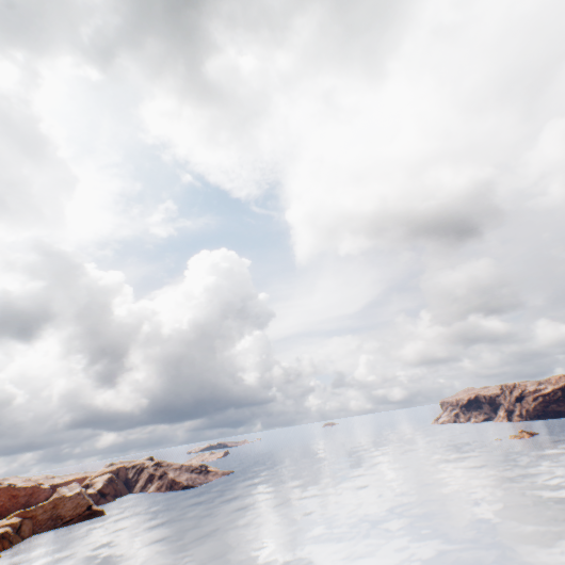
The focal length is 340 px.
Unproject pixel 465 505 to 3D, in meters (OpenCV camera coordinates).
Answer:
(30.13, 36.93, 58.21)

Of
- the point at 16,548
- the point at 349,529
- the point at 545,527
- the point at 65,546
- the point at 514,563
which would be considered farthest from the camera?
the point at 16,548

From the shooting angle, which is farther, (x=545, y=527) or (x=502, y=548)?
(x=545, y=527)

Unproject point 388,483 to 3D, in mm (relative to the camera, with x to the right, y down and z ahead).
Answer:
(24436, 46532, 81110)

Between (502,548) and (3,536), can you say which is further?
(3,536)

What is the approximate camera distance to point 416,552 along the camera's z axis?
146ft

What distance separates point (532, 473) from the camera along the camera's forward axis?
229ft

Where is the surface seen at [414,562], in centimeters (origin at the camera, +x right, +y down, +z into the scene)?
(1558, 3326, 4205)

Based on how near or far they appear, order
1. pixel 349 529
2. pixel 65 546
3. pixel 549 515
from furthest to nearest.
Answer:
pixel 65 546 → pixel 349 529 → pixel 549 515

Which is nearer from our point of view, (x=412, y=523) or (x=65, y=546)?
(x=412, y=523)

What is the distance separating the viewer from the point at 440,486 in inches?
2820

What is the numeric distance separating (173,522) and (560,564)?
7135 cm

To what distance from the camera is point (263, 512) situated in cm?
7420

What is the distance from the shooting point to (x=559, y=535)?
4269 cm

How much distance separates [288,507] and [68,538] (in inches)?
2002

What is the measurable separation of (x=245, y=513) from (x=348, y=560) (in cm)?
3720

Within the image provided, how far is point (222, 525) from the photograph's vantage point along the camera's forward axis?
70.1 meters

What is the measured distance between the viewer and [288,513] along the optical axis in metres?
70.6

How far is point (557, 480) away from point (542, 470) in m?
8.38

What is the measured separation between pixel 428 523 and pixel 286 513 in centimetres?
2950

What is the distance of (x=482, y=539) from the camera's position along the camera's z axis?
147ft

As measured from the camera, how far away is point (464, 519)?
172ft

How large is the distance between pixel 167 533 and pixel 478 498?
59.1 meters
